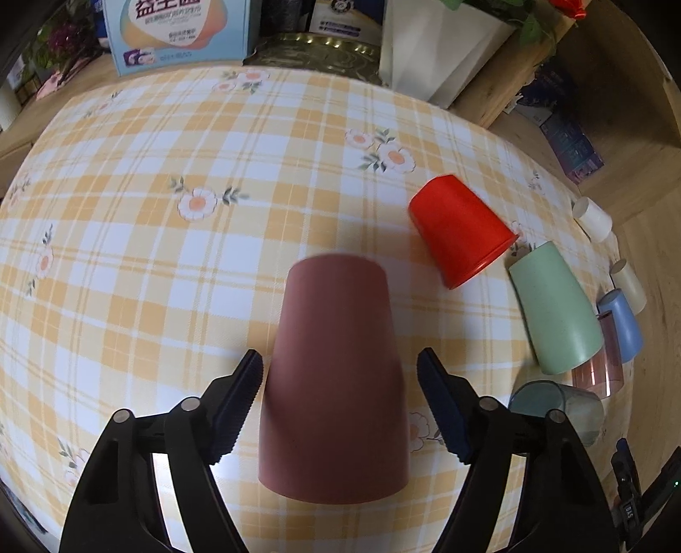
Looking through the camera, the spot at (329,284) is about 11 cm away.
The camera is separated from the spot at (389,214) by 20 cm.
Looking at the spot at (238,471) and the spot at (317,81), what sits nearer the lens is the spot at (238,471).
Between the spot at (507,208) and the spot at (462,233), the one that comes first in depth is the spot at (462,233).
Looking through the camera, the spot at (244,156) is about 19 cm away.
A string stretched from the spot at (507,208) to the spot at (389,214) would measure 16 cm.
